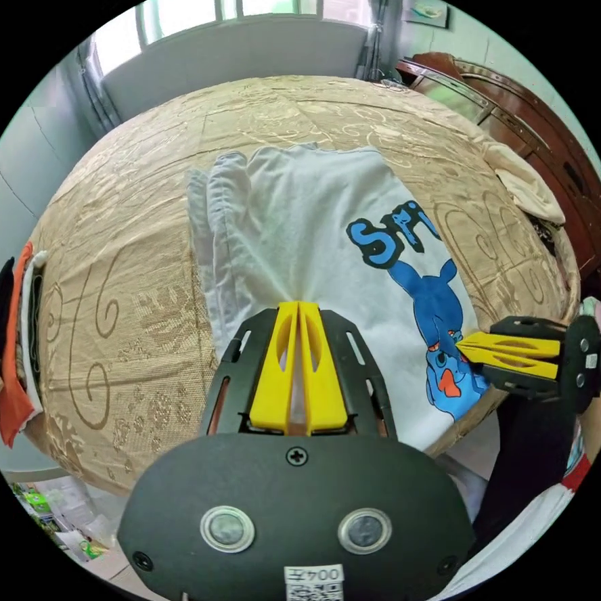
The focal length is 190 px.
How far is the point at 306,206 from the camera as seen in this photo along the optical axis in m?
0.41

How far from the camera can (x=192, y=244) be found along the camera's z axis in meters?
0.38

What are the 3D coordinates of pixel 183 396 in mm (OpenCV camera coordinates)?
(-203, 164, 269)

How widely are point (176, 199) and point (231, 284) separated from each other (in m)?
0.37

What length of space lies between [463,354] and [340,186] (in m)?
0.48

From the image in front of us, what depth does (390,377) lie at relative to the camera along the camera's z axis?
267 mm

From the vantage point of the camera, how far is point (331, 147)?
53.1 cm

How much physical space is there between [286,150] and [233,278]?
0.47m

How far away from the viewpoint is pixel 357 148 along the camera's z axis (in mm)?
540

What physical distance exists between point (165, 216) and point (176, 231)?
83 mm

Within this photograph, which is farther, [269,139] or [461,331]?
[269,139]

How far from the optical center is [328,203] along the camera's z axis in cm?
41.9

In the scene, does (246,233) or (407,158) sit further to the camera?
(407,158)

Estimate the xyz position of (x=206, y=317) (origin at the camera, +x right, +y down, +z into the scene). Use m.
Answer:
(-0.173, 0.030, 0.325)

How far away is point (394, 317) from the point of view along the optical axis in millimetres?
314

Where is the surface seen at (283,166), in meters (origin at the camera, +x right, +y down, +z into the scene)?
(-0.045, -0.379, 0.465)

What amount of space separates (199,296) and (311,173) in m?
0.42

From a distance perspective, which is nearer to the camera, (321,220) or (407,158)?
(321,220)

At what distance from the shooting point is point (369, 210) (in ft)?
1.36

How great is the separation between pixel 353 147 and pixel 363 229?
1.417 ft

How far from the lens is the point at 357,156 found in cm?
49.4
